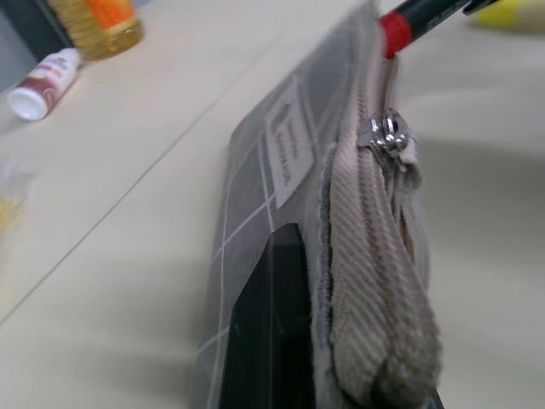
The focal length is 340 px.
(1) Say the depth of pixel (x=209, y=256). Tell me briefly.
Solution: Pixel (x=209, y=256) appears at a camera distance of 7.6 in.
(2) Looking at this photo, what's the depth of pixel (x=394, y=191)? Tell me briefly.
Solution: In camera coordinates, pixel (x=394, y=191) has a depth of 3.0 in.
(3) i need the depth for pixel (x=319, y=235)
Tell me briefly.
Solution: Pixel (x=319, y=235) lies at roughly 2.7 in from the camera.
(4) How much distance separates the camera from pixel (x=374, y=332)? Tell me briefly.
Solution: Relative to the camera, pixel (x=374, y=332) sits at a depth of 2.3 in.
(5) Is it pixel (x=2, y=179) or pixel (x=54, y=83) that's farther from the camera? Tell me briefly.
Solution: Depth comparison of pixel (x=2, y=179) and pixel (x=54, y=83): the farther is pixel (x=54, y=83).
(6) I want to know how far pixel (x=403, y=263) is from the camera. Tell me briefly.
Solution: From where the picture was taken, pixel (x=403, y=263) is about 2.4 in away.
